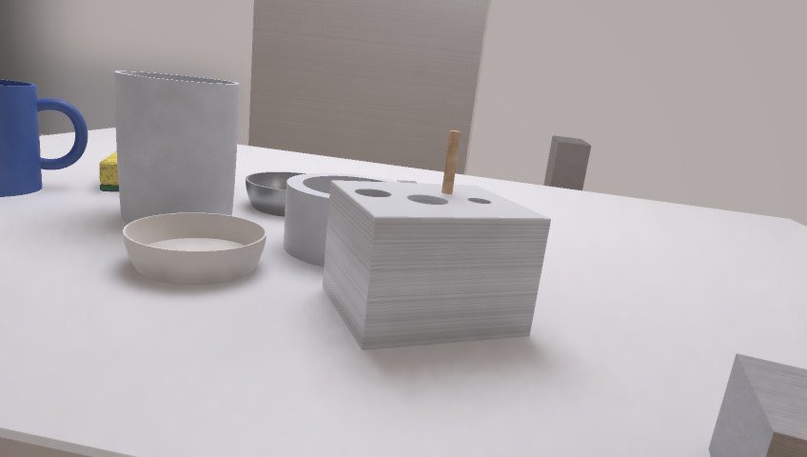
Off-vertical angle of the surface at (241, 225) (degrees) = 8
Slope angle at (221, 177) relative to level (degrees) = 88
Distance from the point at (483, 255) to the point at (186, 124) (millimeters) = 244
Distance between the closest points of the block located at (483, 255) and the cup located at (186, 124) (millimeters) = 138
